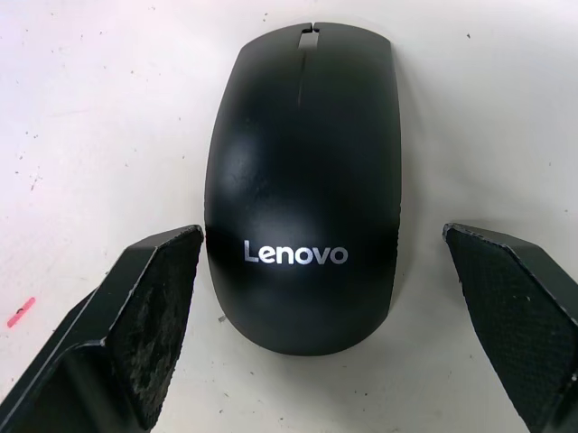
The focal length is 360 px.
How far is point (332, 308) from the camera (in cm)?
8.7
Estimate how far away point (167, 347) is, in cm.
7.5
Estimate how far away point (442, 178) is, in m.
0.110
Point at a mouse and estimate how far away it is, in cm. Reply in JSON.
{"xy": [303, 179], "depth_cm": 8.8}
